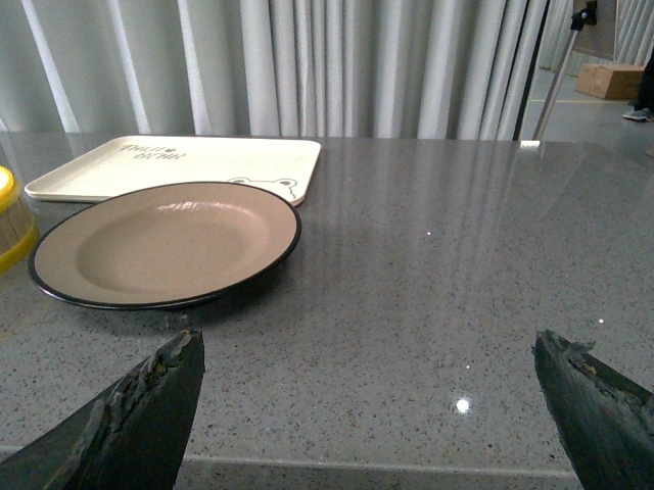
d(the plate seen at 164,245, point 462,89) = 63.1 centimetres
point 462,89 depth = 76.4 centimetres
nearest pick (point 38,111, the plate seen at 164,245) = the plate seen at 164,245
